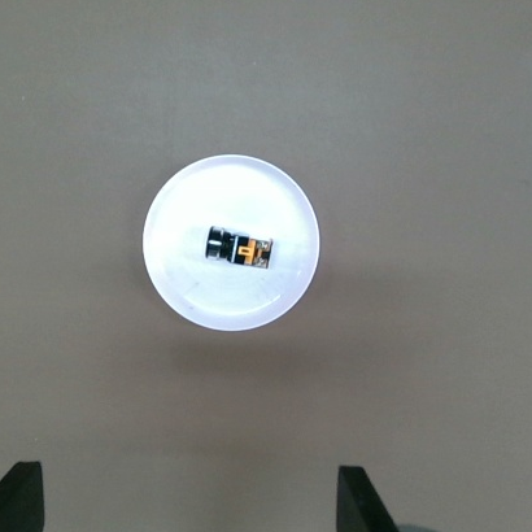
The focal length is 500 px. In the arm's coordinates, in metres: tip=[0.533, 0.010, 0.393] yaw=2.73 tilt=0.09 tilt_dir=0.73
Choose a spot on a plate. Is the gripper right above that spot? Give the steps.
Plate: pixel (232, 300)
Where the gripper would land: (227, 280)
Gap right in the image ~ 0.006 m
Gap up in the image ~ -0.021 m
Image right, in the arm's axes = (cos(yaw), sin(yaw)) = (cos(2.73), sin(2.73)) = (-0.916, 0.400)
Image up, in the arm's axes = (-sin(yaw), cos(yaw)) = (-0.400, -0.916)
Move = gap right * image right + gap up * image up = 0.006 * (-0.916, 0.400) + (-0.021) * (-0.400, -0.916) = (0.003, 0.022) m
Goal = tip + move = (0.533, 0.010) + (0.003, 0.022) = (0.536, 0.032) m
Distance to move = sqrt(0.003**2 + 0.022**2) = 0.022 m
Lined up (within 0.02 m)? 0.022 >= 0.02, so no
